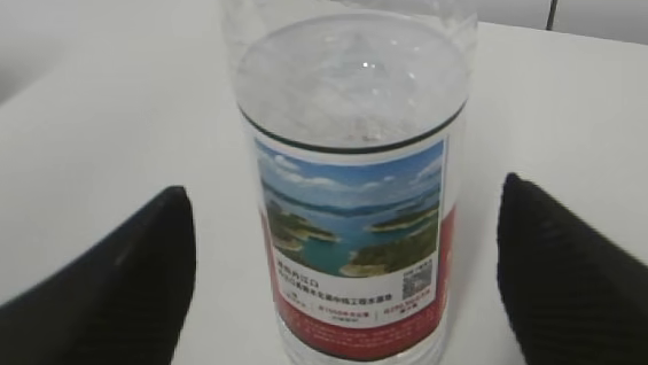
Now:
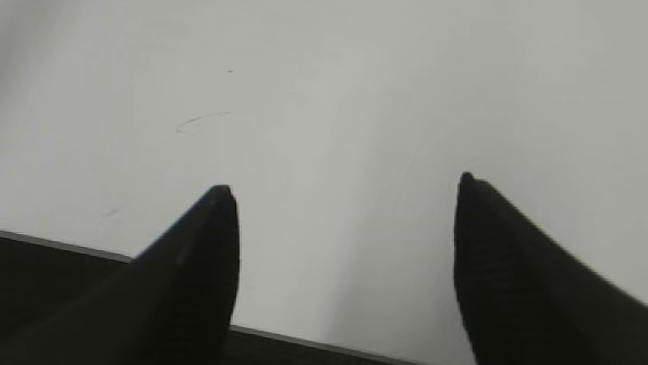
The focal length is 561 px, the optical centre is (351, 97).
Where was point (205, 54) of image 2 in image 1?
out of view
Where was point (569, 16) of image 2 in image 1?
out of view
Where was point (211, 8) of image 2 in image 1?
out of view
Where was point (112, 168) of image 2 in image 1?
out of view
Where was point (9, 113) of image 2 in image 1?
out of view
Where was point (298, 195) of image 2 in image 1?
out of view
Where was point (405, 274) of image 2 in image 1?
out of view
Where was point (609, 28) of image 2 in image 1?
out of view
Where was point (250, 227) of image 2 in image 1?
out of view
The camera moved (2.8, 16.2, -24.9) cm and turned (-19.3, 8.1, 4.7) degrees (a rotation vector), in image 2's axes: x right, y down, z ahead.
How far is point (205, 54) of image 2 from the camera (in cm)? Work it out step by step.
Same point in image 1: out of view, so can't triangulate
Estimated depth ≈ 38.6 cm
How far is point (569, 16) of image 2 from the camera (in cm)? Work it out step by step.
Same point in image 1: out of view, so can't triangulate
Estimated depth ≈ 40.4 cm
